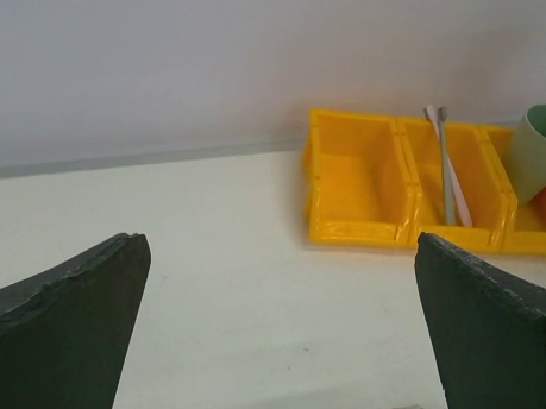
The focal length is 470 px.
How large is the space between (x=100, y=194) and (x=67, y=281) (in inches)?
20.43

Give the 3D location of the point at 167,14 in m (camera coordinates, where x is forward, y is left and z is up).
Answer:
(0.504, 0.116, 0.208)

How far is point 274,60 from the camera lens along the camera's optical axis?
1.921 ft

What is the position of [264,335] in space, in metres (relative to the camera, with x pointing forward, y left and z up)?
(0.499, 0.009, -0.139)

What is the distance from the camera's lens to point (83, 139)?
60.9 cm

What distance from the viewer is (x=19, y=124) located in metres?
0.565

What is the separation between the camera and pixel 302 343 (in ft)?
1.639

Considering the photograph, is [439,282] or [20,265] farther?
[20,265]

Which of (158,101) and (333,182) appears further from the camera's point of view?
(333,182)

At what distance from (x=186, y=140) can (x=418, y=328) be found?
38.8cm

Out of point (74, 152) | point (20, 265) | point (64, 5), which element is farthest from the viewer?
point (74, 152)

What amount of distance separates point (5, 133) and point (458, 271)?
601 millimetres

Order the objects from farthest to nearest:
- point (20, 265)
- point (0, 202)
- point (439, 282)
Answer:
point (0, 202) > point (20, 265) > point (439, 282)

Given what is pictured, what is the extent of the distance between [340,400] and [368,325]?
9.0cm

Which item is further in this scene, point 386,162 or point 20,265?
point 386,162

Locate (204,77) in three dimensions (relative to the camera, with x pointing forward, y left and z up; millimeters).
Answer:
(580, 86, 159)

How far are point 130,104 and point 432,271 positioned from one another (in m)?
0.524

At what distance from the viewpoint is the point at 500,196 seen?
1.861ft

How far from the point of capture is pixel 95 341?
0.113m

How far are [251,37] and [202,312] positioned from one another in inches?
12.73

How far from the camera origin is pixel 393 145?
23.70 inches

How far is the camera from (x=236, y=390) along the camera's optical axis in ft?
1.513

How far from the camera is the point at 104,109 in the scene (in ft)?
1.904
